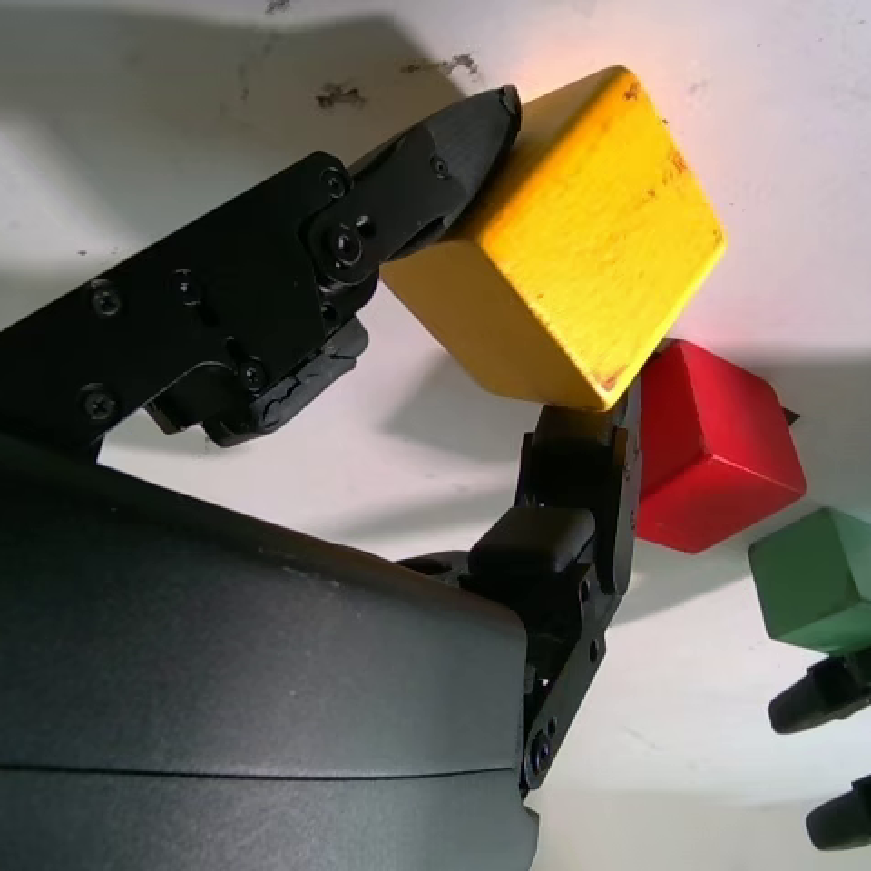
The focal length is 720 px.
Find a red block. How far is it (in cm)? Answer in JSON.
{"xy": [710, 452], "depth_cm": 20.0}
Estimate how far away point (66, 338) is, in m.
0.071
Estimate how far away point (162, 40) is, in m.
0.156
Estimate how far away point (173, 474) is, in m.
0.288
